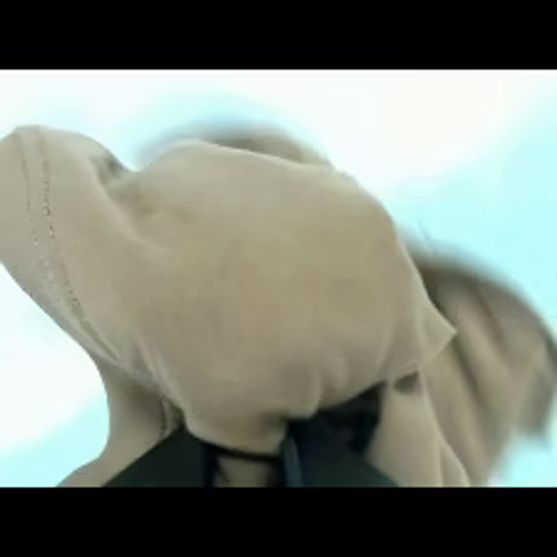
Need depth of the spot at (x=483, y=162) from the camera. No need to be exact. 31 centimeters.
Give the depth of the spot at (x=58, y=108) relative to the camera. No need to be exact. 37 centimeters.
What's the camera depth reading for the spot at (x=267, y=93)? No need to be exact. 34 centimeters.
